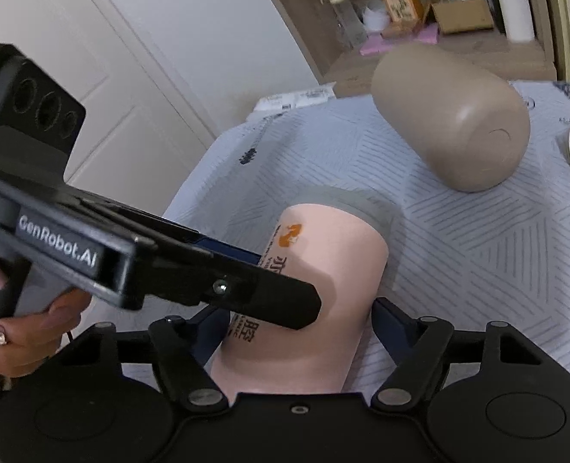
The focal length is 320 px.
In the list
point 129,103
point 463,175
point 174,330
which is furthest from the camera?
point 129,103

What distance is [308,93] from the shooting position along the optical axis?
34.92 inches

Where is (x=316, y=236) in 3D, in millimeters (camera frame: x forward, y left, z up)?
(130, -13, -2)

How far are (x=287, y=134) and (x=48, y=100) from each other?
25.2cm

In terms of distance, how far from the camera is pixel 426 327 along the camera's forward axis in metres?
0.092

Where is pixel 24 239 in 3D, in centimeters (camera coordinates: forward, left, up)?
(7.3, 7.9, -0.2)

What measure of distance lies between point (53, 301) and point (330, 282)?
0.131 meters

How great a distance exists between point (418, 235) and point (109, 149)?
3.974 ft

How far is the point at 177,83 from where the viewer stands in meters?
1.245

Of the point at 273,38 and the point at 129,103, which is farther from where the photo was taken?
the point at 129,103

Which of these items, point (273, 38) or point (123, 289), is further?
point (273, 38)

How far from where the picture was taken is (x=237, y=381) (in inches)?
4.30

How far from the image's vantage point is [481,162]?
154mm

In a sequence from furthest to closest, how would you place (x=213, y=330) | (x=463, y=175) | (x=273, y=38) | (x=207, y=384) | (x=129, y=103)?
(x=129, y=103) → (x=273, y=38) → (x=463, y=175) → (x=213, y=330) → (x=207, y=384)

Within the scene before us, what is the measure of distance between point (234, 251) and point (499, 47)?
0.577m

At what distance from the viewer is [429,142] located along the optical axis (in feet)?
0.549

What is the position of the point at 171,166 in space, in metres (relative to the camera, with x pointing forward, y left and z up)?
(1.316, 0.495, 0.284)

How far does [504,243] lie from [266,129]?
294 mm

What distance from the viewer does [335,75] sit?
61.1cm

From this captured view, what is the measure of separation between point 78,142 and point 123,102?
9.94 inches

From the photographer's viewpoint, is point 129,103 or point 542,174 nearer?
point 542,174

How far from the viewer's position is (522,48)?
37.4cm

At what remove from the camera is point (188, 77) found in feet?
4.069
